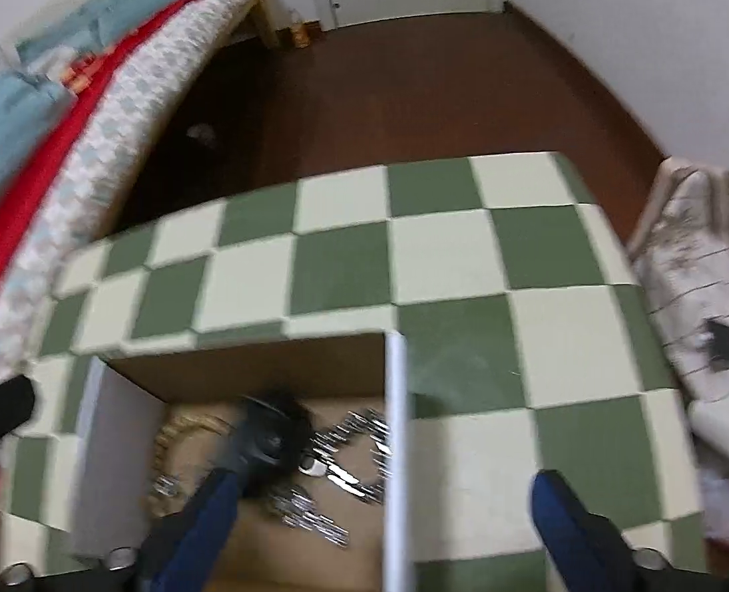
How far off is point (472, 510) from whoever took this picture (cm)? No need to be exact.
Point (472, 510) sits about 19 cm away.
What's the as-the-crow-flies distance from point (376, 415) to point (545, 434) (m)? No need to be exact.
Somewhere around 0.10 m.
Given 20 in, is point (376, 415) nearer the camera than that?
Yes
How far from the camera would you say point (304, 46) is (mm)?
Around 1736 mm.
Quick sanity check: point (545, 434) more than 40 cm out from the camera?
No
